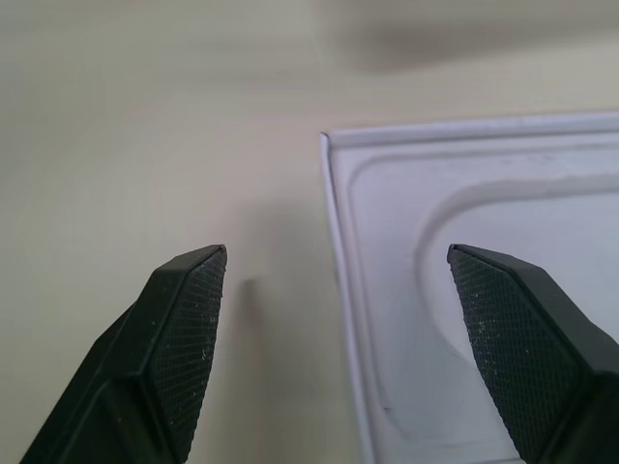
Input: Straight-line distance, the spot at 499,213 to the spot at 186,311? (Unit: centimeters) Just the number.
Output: 11.5
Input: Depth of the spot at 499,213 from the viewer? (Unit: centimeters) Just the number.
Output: 13.6
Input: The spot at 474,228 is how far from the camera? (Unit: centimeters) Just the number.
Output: 13.2
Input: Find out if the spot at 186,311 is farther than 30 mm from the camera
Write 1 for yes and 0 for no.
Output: 1
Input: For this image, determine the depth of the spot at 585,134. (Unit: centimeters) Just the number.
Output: 14.9
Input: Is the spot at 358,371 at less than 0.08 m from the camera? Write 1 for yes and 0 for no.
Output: 0
